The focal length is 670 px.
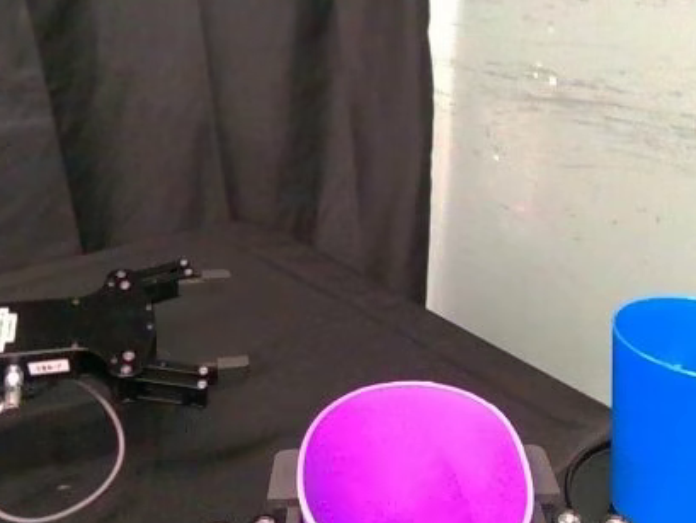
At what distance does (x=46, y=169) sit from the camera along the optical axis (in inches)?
30.39

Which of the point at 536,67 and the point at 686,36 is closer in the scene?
the point at 686,36

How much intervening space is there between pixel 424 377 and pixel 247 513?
19.6 centimetres

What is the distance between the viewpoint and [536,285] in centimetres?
93.2

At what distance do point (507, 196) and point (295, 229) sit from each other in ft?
1.007

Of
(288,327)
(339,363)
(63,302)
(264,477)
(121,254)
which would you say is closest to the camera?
(63,302)

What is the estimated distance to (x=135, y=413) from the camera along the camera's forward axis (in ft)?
1.701

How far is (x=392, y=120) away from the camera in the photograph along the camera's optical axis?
949mm

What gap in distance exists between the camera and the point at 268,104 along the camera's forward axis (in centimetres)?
88.9

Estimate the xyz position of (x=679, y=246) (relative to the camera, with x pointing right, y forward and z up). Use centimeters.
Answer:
(37.1, 73.9, 1.7)

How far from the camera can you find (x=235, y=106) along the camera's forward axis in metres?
0.871

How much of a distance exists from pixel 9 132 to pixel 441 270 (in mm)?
649

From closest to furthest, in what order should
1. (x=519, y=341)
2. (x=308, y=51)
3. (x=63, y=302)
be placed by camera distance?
(x=63, y=302) → (x=308, y=51) → (x=519, y=341)

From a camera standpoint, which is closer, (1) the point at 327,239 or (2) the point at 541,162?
(2) the point at 541,162

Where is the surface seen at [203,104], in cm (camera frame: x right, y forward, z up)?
(-18.3, 84.9, 19.8)

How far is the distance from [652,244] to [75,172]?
2.238ft

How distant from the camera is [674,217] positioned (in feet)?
2.413

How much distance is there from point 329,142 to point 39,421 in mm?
567

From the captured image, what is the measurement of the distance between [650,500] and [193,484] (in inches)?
11.67

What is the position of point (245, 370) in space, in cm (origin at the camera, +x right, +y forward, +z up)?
(-6.1, 40.1, -6.5)

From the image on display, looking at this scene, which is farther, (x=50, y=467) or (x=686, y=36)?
(x=686, y=36)

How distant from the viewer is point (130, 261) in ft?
2.648

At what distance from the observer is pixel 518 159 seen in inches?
35.46
